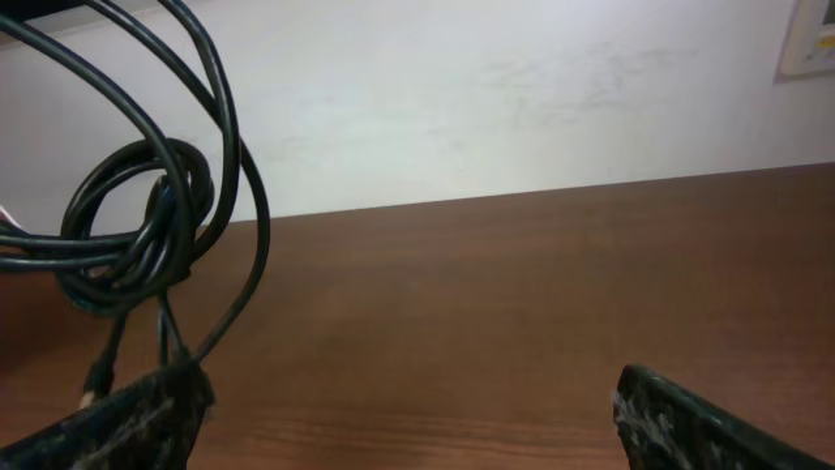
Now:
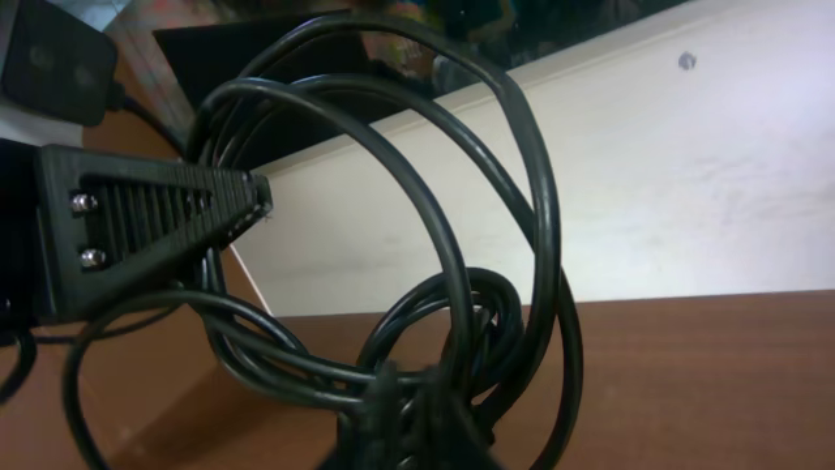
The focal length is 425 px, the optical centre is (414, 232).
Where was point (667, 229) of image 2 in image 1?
[467, 132]
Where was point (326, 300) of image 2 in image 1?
[109, 219]
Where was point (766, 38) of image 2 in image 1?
out of view
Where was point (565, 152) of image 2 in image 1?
[375, 46]
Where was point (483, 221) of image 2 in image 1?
[292, 121]
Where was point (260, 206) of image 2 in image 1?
moved
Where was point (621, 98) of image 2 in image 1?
out of view
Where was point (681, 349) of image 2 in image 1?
[474, 241]
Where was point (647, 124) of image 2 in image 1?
[453, 22]
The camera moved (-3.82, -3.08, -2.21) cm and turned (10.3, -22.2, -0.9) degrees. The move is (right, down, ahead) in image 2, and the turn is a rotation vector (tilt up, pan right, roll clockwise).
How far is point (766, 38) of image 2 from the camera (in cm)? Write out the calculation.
Match in image 1: out of view, so can't triangulate
Depth by eye ≈ 45.5 cm
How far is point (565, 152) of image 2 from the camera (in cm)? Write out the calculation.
Match in image 1: (375, 46)
Lens distortion: small
Without the rotation = (375, 46) rotated by (-10.3, 22.2, 0.9) degrees = (544, 127)
Disparity in y = 127 - 152 = -25 px
Pixels from centre = 127 - 232 = -105 px
Depth = (focal length × move down - pixels from centre × move ahead) / disparity = (425 × (-3.08) - (-105) × (-2.21)) / (-25) = (-1309 - 232.05) / (-25) = -1541.05 / (-25) = 61.6 cm
